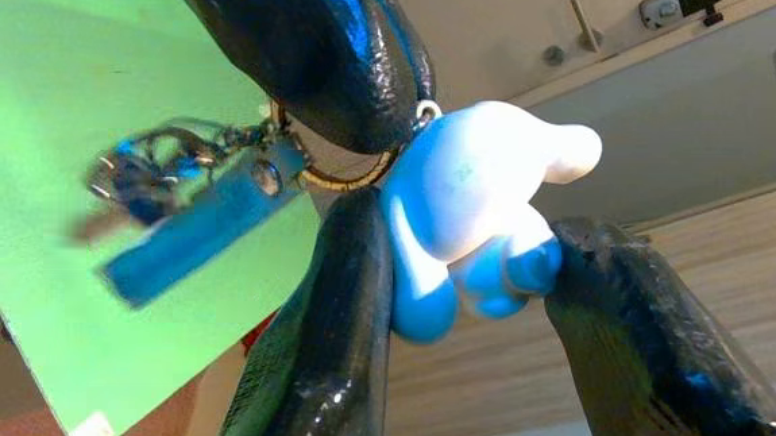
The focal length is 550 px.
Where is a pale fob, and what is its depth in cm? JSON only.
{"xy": [456, 193], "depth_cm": 9.0}
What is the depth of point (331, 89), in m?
0.092
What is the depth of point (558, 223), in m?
0.095
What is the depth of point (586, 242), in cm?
8.7
